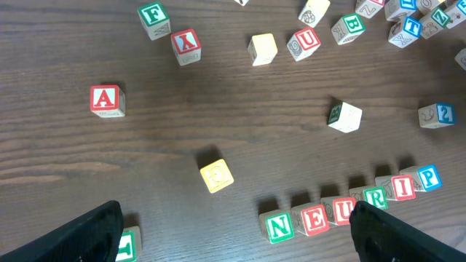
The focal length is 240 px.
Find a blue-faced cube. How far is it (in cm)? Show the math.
Location: (435, 113)
Endpoints: (434, 104), (438, 127)
Apparent size = √((438 − 434)² + (127 − 104)²) = 23 px
Physical size ≈ 3.5 cm
Distance from the camera = focal length × physical size ÷ apparent size = 240 × 3.5 ÷ 23 = 36.5 cm
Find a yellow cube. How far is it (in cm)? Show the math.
Location: (263, 50)
Endpoints: (259, 35), (265, 63)
Apparent size = √((265 − 259)² + (63 − 35)²) = 29 px
Physical size ≈ 3.8 cm
Distance from the camera = focal length × physical size ÷ apparent size = 240 × 3.8 ÷ 29 = 31.4 cm
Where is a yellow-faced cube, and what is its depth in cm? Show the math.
Location: (217, 177)
Endpoints: (211, 163), (223, 188)
Apparent size = √((223 − 211)² + (188 − 163)²) = 28 px
Physical size ≈ 3.1 cm
Distance from the camera = focal length × physical size ÷ apparent size = 240 × 3.1 ÷ 28 = 26.6 cm
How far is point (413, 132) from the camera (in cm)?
36.3
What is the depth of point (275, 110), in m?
0.332
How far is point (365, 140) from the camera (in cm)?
34.7
